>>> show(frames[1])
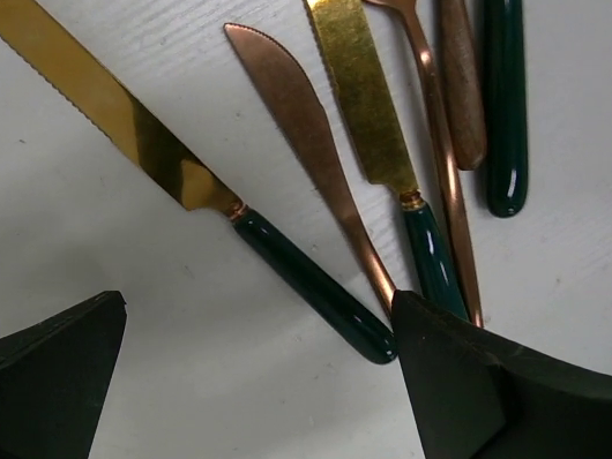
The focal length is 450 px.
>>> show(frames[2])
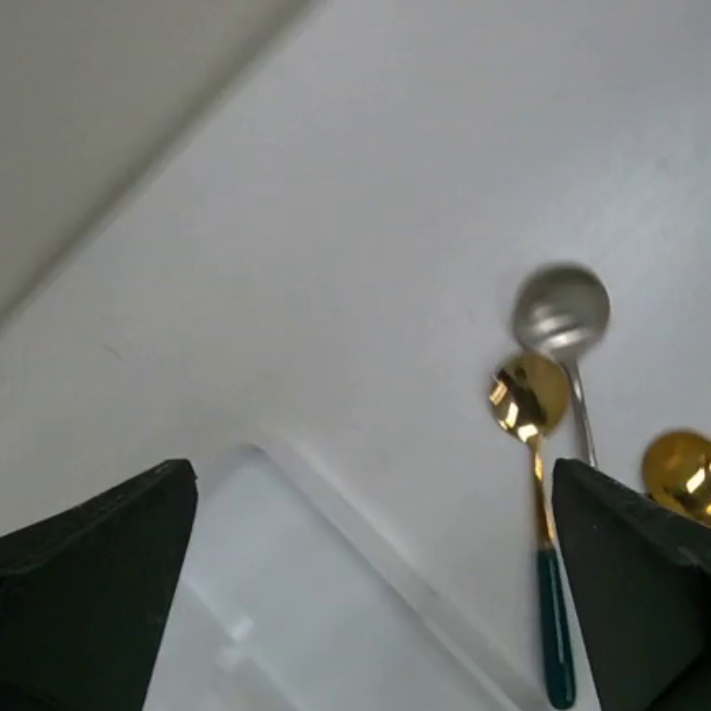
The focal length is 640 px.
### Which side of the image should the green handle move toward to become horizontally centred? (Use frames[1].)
left

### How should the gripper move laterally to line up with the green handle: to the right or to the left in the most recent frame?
right

